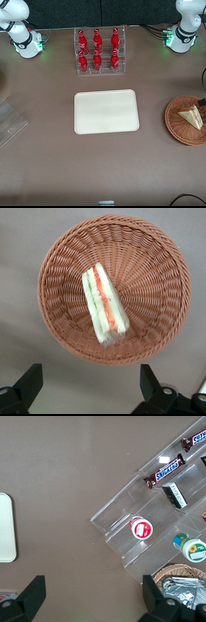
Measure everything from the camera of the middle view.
Is the fingertip distance to the sandwich at column 105, row 304 shorter than 9cm? Return a boolean.

false

The basket at column 160, row 268, relative to the gripper: left side or right side?

right

The basket at column 160, row 268: how far in front of the fingers, along the direction the hand points?

roughly 19.2cm

How much do I need to move up or down, in my own frame, to center the gripper on the basket at column 160, row 268?

up: 11.3cm

